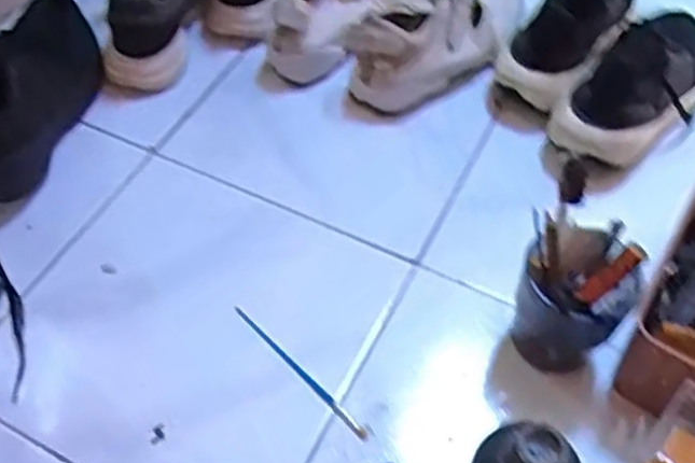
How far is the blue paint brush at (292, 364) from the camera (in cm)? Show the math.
Edge pixels: (234, 306), (367, 438)
Real span across the view ~ 16.0 cm
Span in the image = sqrt((367 - 234)**2 + (438 - 306)**2) = 187 px
Focal length ~ 770 px
Depth = focal length * real span / span in the image = 770 * 16.0 / 187 = 65.9 cm
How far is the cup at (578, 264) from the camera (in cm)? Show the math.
Edge pixels: (580, 160), (535, 368)
Real span across the view ~ 16.9 cm
Span in the image = sqrt((580 - 535)**2 + (368 - 160)**2) = 213 px
Depth = focal length * real span / span in the image = 770 * 16.9 / 213 = 61.1 cm
